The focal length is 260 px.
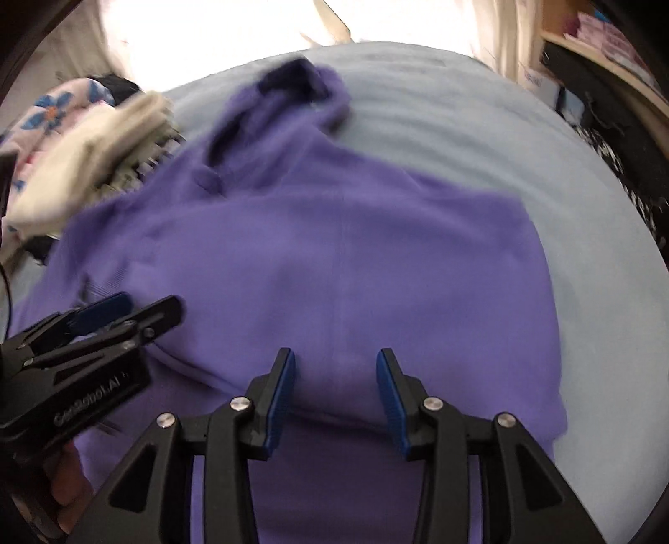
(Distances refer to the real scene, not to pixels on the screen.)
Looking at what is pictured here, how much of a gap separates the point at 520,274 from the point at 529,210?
0.298 ft

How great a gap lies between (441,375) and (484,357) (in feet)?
0.093

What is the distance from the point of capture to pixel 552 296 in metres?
0.129

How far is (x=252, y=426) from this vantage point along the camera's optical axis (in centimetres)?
7.0

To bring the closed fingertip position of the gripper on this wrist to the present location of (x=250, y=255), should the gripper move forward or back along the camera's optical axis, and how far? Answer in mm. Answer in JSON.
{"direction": "forward", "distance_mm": 30}

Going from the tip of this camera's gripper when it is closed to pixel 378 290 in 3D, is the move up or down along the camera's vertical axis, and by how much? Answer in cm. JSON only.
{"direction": "up", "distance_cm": 3.5}

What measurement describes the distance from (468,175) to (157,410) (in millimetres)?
318

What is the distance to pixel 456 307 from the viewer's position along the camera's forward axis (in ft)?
0.448

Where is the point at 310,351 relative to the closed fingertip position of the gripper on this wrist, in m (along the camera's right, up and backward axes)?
(-0.015, 0.003, -0.001)

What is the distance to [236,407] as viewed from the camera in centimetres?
7.4

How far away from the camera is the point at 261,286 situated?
148 millimetres

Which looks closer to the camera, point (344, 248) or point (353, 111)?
point (344, 248)

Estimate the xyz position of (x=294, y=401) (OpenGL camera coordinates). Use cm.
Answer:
(-2.1, -5.7, -11.8)

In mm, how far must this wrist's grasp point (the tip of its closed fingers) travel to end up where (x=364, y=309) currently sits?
30

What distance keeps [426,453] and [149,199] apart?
0.326 metres

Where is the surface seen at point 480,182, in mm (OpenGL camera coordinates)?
(136, 100, -201)

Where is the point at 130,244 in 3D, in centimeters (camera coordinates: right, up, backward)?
(-19.8, 4.1, -18.3)

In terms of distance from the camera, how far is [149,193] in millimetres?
222

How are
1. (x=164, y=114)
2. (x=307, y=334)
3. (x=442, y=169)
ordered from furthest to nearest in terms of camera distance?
(x=164, y=114) → (x=442, y=169) → (x=307, y=334)

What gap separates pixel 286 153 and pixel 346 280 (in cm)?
14.8

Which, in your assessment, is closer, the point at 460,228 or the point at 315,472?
the point at 315,472

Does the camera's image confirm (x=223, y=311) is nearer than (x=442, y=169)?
Yes

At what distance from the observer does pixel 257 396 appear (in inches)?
3.34

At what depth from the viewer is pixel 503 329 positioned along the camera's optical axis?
125mm

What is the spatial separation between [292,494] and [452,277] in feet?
0.502

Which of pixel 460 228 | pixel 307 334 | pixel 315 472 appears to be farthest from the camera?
pixel 460 228

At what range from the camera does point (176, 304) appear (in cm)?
12.1
